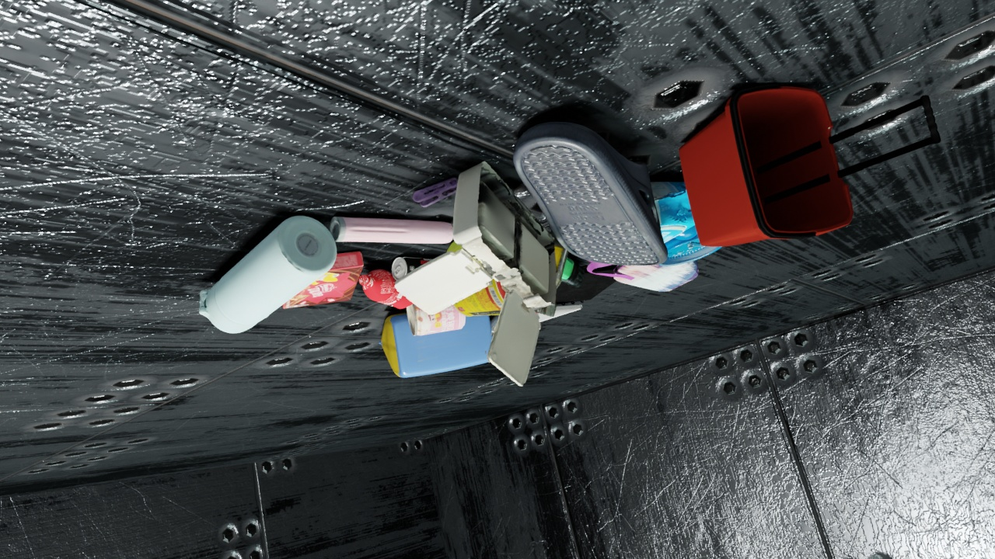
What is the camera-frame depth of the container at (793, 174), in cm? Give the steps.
Edge pixels: (681, 171), (940, 139)
Actual size across the line of sight ≈ 24.6 cm
Apparent size = √((940 - 681)² + (171 - 139)²) = 261 px
Focal length ≈ 710 px
Depth = focal length × actual size / apparent size = 710 × 24.6 / 261 = 66.9 cm
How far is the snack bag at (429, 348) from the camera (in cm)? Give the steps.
Edge pixels: (381, 344), (490, 344)
Actual size across the line of sight ≈ 18.2 cm
Apparent size = 490 - 381 = 109 px
Depth = focal length × actual size / apparent size = 710 × 18.2 / 109 = 118.6 cm
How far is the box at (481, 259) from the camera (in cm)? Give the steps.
Edge pixels: (396, 281), (526, 382)
Actual size across the line of sight ≈ 16.2 cm
Apparent size = √((526 - 396)² + (382 - 281)²) = 165 px
Depth = focal length × actual size / apparent size = 710 × 16.2 / 165 = 69.7 cm
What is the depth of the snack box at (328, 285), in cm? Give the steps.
Edge pixels: (298, 307), (357, 251)
Actual size across the line of sight ≈ 10.1 cm
Apparent size = √((357 - 298)² + (307 - 251)²) = 81 px
Depth = focal length × actual size / apparent size = 710 × 10.1 / 81 = 88.5 cm
